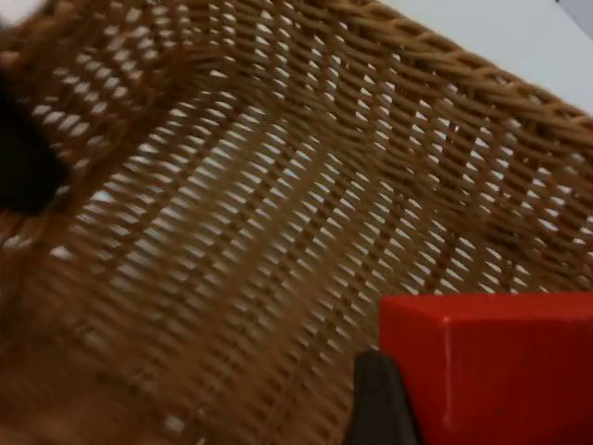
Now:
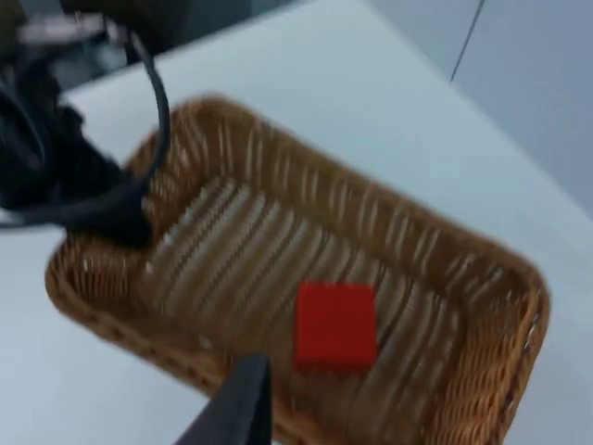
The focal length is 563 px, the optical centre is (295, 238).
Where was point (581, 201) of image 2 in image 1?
out of view
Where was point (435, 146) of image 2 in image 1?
hidden
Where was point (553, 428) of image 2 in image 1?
out of view
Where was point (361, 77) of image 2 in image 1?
out of view
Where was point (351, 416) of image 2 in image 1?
out of view
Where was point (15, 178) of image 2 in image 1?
out of view
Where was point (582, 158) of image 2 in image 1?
out of view
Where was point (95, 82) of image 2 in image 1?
out of view
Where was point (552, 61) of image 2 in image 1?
out of view
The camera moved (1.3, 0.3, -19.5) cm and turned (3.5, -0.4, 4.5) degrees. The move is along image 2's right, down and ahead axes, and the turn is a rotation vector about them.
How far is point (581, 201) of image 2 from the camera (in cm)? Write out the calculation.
In image 1: out of view, so can't triangulate
Estimated depth ≈ 61.7 cm
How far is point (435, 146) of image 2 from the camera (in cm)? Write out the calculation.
In image 1: hidden, so can't triangulate
Estimated depth ≈ 63.8 cm
